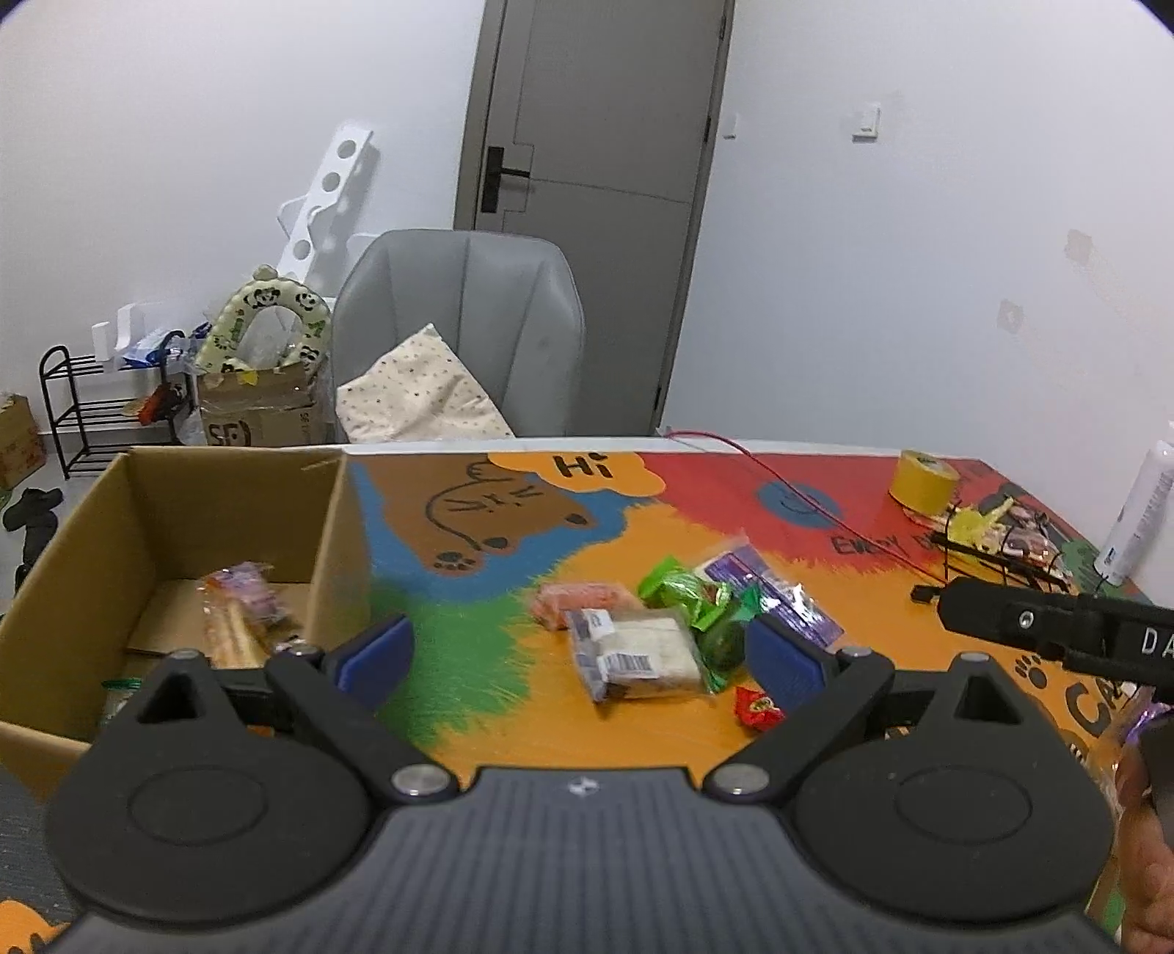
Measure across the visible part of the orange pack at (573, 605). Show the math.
Real size ≈ 7.2 cm
Edge pixels: (529, 608), (639, 603)
Size in the image = √((639 - 529)² + (608 - 603)²) = 110 px
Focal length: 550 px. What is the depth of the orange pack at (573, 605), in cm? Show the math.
Depth = focal length · real size / size in the image = 550 · 7.2 / 110 = 36.0 cm
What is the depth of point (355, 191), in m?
1.497
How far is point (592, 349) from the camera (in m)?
2.025
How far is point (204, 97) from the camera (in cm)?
113.3
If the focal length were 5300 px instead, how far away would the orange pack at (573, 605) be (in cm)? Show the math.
Depth = focal length · real size / size in the image = 5300 · 7.2 / 110 = 346.9 cm
